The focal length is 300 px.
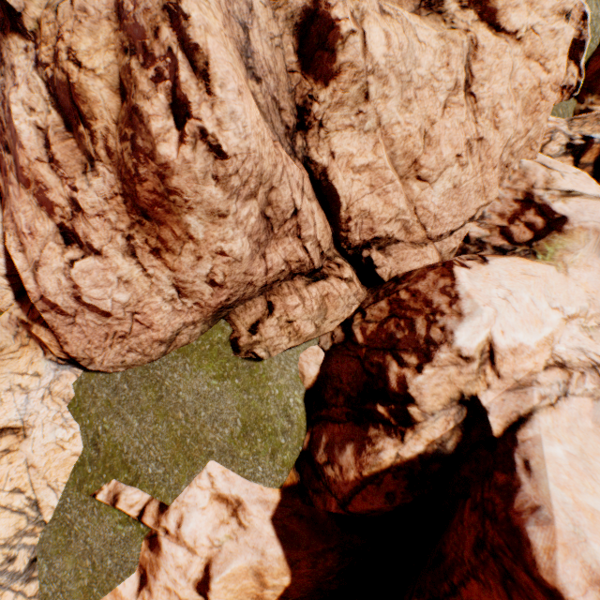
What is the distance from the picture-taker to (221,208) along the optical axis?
4.79 metres

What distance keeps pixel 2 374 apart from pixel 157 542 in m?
4.91

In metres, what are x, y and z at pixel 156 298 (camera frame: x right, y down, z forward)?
(-2.81, -0.03, 5.86)

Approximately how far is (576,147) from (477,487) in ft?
27.6

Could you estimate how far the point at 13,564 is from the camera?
6.15 m

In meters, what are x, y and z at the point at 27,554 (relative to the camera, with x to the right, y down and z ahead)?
(-5.79, 5.41, 6.38)

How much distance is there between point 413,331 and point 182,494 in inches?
225

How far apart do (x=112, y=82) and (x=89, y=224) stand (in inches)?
87.9

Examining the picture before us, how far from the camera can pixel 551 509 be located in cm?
338

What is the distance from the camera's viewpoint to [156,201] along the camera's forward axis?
4703mm

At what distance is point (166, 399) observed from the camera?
643 cm

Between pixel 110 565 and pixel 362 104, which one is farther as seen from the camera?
pixel 110 565

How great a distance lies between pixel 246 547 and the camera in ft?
19.2

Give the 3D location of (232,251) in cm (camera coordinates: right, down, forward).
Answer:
(-120, -85, 529)

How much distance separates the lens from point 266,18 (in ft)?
15.9

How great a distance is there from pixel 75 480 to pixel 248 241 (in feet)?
21.4

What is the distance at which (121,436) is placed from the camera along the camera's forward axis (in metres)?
6.52

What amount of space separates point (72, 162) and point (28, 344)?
15.1ft

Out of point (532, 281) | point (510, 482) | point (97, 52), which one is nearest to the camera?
point (510, 482)

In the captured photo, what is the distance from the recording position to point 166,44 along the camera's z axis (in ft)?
13.1

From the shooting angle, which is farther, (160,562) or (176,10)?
(160,562)

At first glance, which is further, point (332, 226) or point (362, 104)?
point (332, 226)

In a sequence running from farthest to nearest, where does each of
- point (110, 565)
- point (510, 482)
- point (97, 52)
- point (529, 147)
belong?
point (529, 147) → point (110, 565) → point (97, 52) → point (510, 482)
